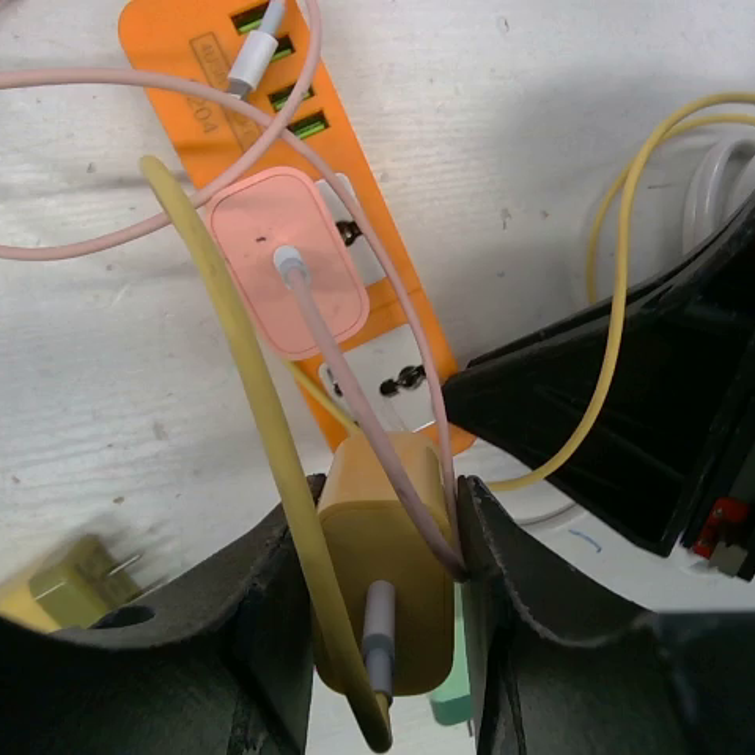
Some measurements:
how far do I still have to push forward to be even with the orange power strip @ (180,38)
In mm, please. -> 102
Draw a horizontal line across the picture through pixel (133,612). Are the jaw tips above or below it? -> above
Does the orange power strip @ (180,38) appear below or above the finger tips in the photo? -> above
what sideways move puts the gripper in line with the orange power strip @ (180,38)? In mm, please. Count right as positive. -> -60
